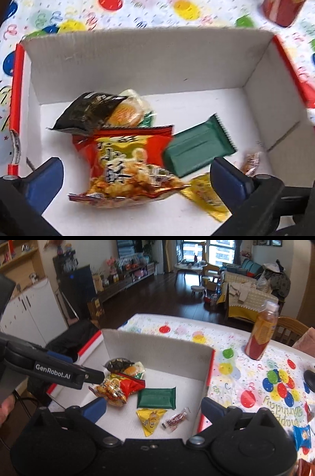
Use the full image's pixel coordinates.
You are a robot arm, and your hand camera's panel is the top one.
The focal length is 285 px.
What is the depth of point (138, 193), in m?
0.233
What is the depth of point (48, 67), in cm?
28.6
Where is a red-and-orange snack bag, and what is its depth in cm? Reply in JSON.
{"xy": [128, 168], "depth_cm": 22.9}
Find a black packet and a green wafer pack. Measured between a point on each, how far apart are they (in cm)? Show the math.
Black packet: pixel (88, 112), depth ≈ 27.4 cm
Green wafer pack: pixel (197, 147), depth ≈ 31.3 cm
Offset in the image plane ≈ 12.2 cm
Depth offset = 31.3 − 27.4 = 3.9 cm
Total distance = √(offset in the image plane² + depth offset²) = √(12.2² + 3.9²) = 12.8 cm
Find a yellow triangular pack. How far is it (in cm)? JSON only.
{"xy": [206, 196], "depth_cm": 27.8}
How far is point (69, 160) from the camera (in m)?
0.301
